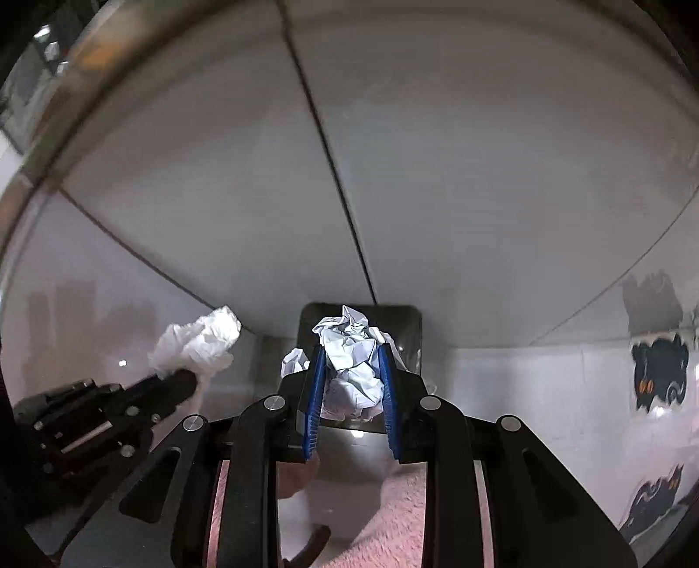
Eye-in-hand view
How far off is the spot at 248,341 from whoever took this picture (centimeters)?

70.4 centimeters.

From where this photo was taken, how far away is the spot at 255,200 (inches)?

8.8 inches.

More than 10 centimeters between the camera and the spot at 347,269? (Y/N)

Y.

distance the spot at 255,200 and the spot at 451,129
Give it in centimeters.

17.1 centimeters.

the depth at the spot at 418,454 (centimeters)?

6.4 centimeters.

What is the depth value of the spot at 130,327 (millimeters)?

339 millimeters.

